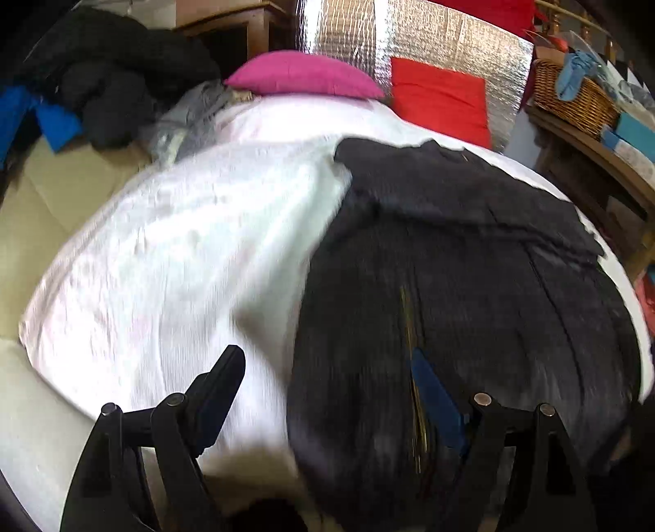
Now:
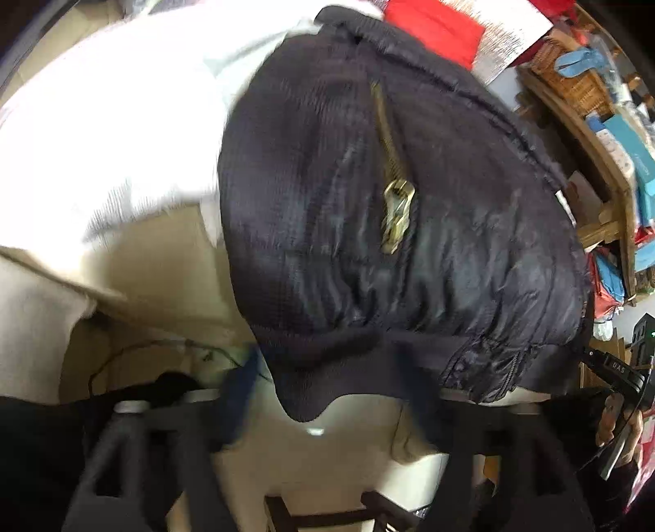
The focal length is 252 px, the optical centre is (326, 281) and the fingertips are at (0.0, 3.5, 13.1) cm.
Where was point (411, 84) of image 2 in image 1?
[441, 251]
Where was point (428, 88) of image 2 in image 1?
[457, 246]
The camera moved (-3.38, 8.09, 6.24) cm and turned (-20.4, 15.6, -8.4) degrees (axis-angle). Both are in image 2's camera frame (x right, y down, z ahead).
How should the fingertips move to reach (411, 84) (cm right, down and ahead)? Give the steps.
Match in image 1: (441, 251)
Lens distortion: too large to triangulate
Depth by eye ≈ 15.6 cm
Right of the camera ≈ 7.2 cm
Down from the camera ≈ -16.8 cm
Offset = (right, down, depth) - fingertips = (7.2, -16.8, 15.6) - (0.0, 3.5, 13.1) = (7.2, -20.3, 2.5) cm
Would the fingertips close on that exact spot? no
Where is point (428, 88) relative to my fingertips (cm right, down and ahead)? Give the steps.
Match in image 1: (457, 246)
Lens distortion: too large to triangulate
Depth by eye ≈ 17.0 cm
Right of the camera ≈ 9.6 cm
Down from the camera ≈ -18.2 cm
Offset = (right, down, depth) - fingertips = (9.6, -18.2, 17.0) - (0.0, 3.5, 13.1) = (9.6, -21.7, 3.9) cm
Would the fingertips close on that exact spot? no
